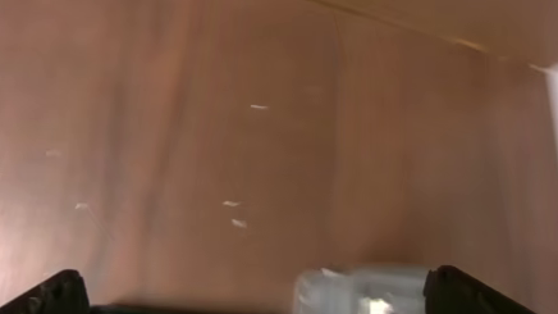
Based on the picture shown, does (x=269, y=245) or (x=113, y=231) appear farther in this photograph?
(x=269, y=245)

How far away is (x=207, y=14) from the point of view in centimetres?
47.2

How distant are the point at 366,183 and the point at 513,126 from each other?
260 millimetres

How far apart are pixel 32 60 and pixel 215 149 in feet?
0.662

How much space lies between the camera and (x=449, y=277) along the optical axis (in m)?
0.088

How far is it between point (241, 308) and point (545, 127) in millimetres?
505

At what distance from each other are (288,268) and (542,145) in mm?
419

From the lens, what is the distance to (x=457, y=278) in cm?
8.6

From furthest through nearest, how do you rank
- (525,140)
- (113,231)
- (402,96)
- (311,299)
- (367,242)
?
(525,140) → (402,96) → (367,242) → (311,299) → (113,231)

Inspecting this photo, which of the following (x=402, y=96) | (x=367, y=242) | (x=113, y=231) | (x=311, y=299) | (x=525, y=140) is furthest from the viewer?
(x=525, y=140)

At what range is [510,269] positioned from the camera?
0.528 metres

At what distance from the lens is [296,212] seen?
449mm

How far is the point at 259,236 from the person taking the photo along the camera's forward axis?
0.429 m

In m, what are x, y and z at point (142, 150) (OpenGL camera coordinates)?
(-0.137, 0.006, -0.409)

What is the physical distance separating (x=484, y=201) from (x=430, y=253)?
11.0 cm

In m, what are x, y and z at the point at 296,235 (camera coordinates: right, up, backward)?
(0.017, -0.082, -0.443)

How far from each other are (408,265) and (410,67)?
254 millimetres

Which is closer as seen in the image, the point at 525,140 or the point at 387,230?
the point at 387,230

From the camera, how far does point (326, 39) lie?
52.1 cm

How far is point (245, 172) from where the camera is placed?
0.440 meters

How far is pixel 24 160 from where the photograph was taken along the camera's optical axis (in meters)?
0.370

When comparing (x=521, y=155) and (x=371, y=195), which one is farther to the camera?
(x=521, y=155)

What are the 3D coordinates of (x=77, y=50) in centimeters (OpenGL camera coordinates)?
(-20.7, 10.9, -41.1)
